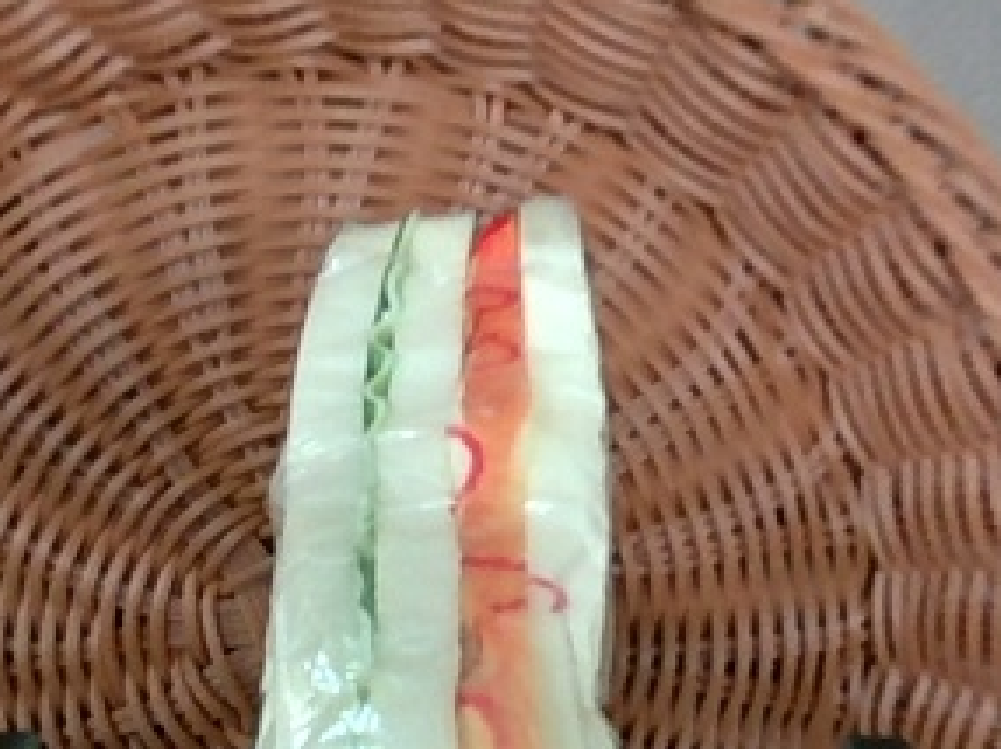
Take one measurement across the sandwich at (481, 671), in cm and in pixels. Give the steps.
Real size: about 4.6 cm
Endpoints: (264, 671), (607, 671)
Size in the image = 607 - 264 = 343 px
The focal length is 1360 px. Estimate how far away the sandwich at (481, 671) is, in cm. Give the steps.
Depth = focal length * real size / size in the image = 1360 * 4.6 / 343 = 18.2 cm
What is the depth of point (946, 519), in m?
0.249
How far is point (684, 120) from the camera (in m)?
0.247
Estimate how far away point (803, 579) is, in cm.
26.7
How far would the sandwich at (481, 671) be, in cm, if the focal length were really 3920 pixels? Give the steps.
Depth = focal length * real size / size in the image = 3920 * 4.6 / 343 = 52.6 cm
